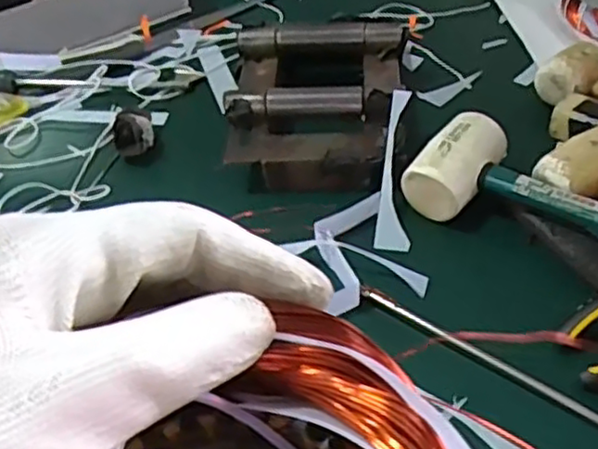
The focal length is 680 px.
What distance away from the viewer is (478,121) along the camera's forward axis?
1.586ft

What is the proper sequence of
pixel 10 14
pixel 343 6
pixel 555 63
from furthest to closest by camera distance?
pixel 343 6 > pixel 10 14 > pixel 555 63

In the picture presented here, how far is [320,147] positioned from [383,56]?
12.7cm

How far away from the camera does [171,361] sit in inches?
6.25

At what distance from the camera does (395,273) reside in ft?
1.460

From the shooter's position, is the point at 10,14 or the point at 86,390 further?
the point at 10,14

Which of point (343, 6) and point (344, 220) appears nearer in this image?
point (344, 220)

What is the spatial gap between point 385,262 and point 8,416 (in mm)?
327

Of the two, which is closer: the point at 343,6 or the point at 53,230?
the point at 53,230

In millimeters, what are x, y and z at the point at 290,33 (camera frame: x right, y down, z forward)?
(-7, -164, 590)

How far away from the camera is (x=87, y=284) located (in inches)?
6.86

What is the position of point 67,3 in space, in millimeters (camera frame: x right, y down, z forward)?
(-216, -207, 653)

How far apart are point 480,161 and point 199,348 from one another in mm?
346

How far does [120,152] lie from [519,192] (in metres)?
0.314

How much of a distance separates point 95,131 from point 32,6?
0.456ft

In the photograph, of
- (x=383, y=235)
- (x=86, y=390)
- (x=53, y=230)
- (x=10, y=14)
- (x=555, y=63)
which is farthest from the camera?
(x=10, y=14)

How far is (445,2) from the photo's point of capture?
0.704 meters

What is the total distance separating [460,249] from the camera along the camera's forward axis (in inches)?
18.44

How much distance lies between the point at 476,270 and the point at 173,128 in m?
0.286

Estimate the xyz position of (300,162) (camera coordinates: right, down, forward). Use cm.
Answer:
(0.1, -4.5, 50.4)

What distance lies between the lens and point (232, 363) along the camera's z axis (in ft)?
0.565

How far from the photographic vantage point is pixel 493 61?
0.625 metres

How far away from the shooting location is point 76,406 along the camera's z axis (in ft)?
0.496
